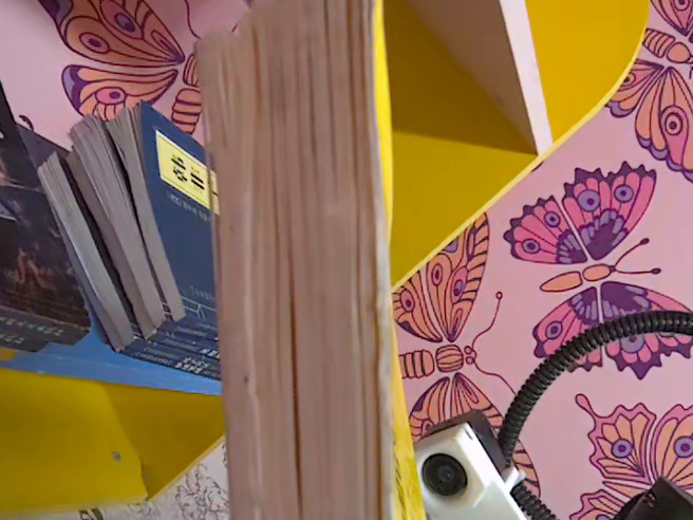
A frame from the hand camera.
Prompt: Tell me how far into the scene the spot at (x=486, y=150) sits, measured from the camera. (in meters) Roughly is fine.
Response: Depth: 0.53 m.

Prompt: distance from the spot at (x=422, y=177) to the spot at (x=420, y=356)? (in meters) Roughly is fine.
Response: 0.37 m

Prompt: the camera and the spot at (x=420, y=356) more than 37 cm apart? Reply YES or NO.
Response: YES

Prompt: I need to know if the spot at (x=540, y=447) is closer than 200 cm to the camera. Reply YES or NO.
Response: YES

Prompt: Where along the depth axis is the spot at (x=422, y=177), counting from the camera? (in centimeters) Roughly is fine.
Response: I'd say 54 cm.

